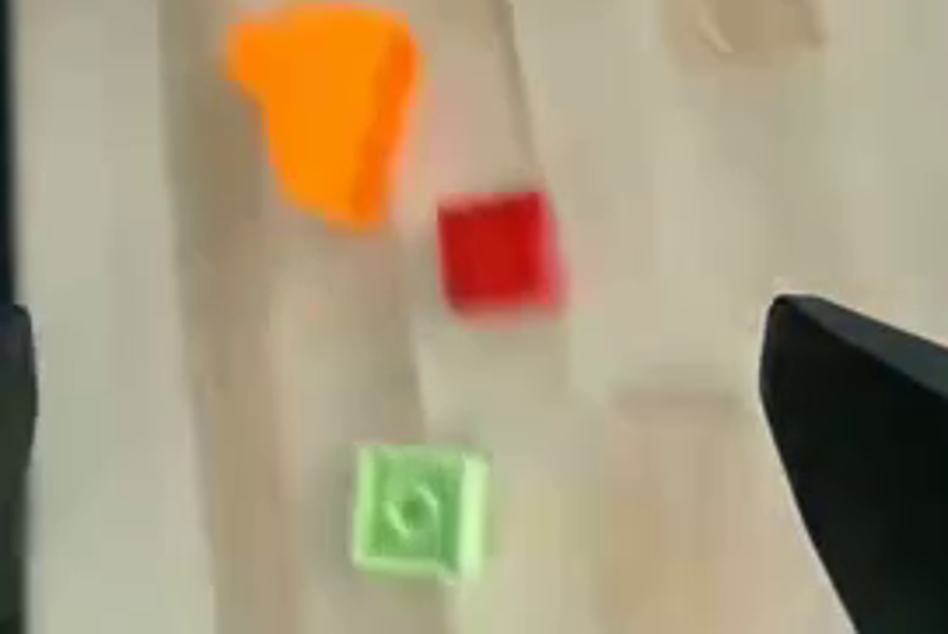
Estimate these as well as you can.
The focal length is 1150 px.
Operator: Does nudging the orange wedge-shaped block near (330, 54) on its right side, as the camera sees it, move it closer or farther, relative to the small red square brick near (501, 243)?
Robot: Farther.
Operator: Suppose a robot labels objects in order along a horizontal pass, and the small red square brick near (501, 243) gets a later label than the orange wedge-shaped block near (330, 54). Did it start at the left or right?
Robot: Left.
